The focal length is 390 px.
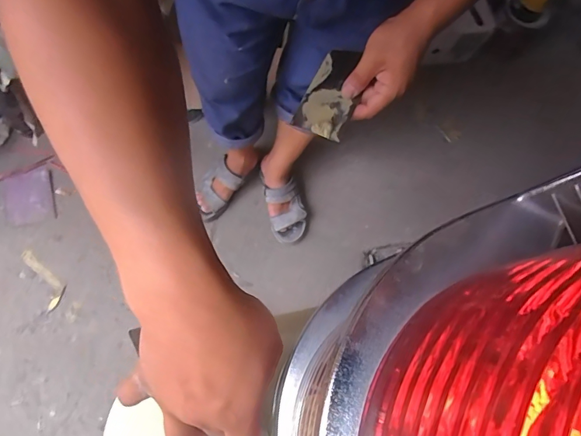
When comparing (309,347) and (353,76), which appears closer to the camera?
(309,347)

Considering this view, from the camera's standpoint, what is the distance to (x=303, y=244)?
1.118 metres

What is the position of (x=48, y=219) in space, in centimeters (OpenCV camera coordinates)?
(-63.0, 0.5, 103.2)

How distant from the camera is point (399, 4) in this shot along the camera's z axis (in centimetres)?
52.8

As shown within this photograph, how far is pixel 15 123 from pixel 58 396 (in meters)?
0.722

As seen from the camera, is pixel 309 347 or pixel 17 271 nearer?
pixel 309 347

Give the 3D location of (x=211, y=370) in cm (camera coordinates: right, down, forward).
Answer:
(-4.3, 8.4, 21.5)

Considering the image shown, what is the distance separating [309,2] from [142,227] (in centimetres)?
45.8

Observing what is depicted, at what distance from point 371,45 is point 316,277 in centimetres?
74.0

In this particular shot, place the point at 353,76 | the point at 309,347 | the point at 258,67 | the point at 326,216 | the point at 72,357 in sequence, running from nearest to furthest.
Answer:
1. the point at 309,347
2. the point at 353,76
3. the point at 258,67
4. the point at 72,357
5. the point at 326,216

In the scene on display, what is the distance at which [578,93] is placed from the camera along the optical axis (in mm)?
1479

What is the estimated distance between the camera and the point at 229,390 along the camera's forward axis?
0.221m

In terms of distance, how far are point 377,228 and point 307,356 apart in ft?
3.244

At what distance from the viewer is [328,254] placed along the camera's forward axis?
3.688 ft

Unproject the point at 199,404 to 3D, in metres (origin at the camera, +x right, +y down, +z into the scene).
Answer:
(-0.052, 0.107, 0.224)

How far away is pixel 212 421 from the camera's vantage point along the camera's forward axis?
0.229 m

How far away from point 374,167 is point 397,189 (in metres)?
0.104

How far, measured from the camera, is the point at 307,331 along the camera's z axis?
233 mm

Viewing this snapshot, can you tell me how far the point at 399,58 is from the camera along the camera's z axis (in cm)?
42.5

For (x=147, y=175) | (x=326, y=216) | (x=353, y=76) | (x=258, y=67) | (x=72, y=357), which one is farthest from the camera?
(x=326, y=216)

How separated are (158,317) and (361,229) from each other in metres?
1.004

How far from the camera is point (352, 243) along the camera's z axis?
115.0 cm

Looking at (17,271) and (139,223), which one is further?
(17,271)
